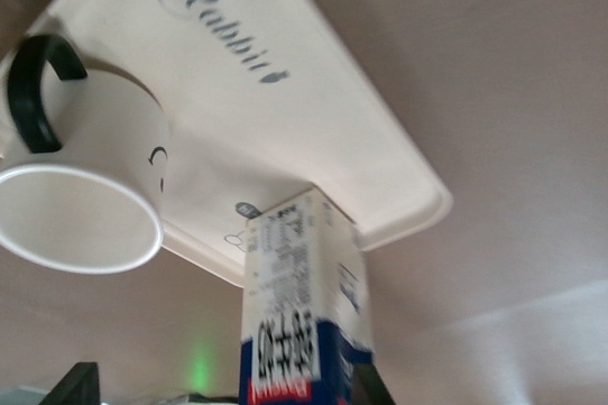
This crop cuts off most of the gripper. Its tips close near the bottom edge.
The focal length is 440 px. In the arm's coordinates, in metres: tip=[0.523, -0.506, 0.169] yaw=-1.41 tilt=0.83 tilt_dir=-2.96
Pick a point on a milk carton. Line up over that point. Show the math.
Milk carton: pixel (305, 316)
Spot straight below the gripper: (226, 94)
Offset right in the picture ≈ 0.046 m
Offset up in the picture ≈ -0.097 m
Picture right, in the arm's axes = (cos(yaw), sin(yaw)) = (cos(-1.41), sin(-1.41)) = (0.160, -0.987)
Picture up, in the arm's axes = (-sin(yaw), cos(yaw)) = (0.987, 0.160)
Move = offset right * picture right + offset up * picture up = 0.046 * (0.160, -0.987) + (-0.097) * (0.987, 0.160) = (-0.088, -0.061) m
New position = tip + move = (0.523, -0.506) + (-0.088, -0.061) = (0.435, -0.567) m
Distance to move = sqrt((-0.088)^2 + (-0.061)^2) = 0.107 m
Already lined up (within 0.02 m)? 0.107 >= 0.02, so no
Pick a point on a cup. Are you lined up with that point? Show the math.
Cup: pixel (61, 227)
Spot straight below the gripper: (226, 94)
Offset right in the picture ≈ -0.104 m
Offset up in the picture ≈ -0.043 m
Picture right, in the arm's axes = (cos(yaw), sin(yaw)) = (cos(-1.41), sin(-1.41)) = (0.160, -0.987)
Picture up, in the arm's axes = (-sin(yaw), cos(yaw)) = (0.987, 0.160)
Move = offset right * picture right + offset up * picture up = -0.104 * (0.160, -0.987) + (-0.043) * (0.987, 0.160) = (-0.059, 0.096) m
New position = tip + move = (0.523, -0.506) + (-0.059, 0.096) = (0.464, -0.410) m
Distance to move = sqrt((-0.059)^2 + 0.096^2) = 0.113 m
Lined up (within 0.02 m)? 0.113 >= 0.02, so no
